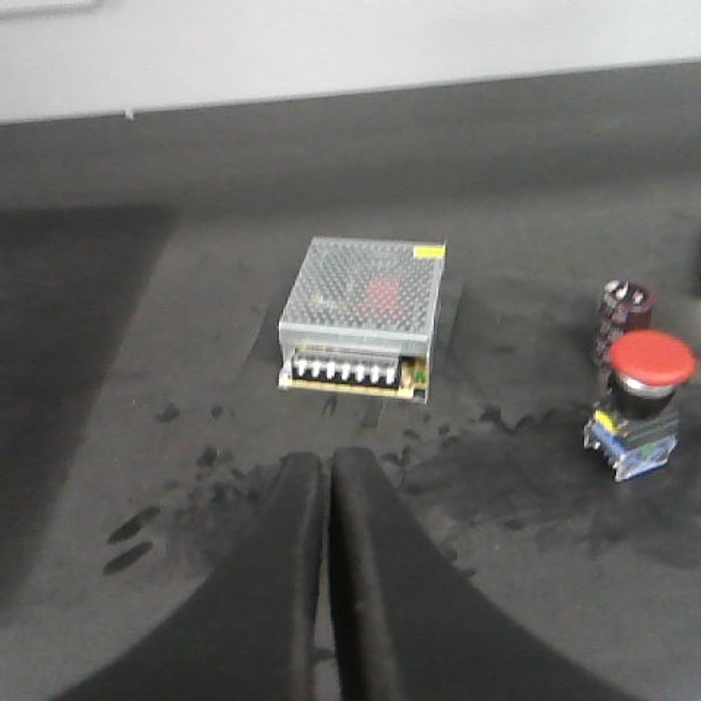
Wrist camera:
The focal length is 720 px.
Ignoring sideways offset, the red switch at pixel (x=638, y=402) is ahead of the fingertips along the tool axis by 221 mm.
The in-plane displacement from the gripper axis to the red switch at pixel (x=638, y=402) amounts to 160 mm right and 102 mm down.
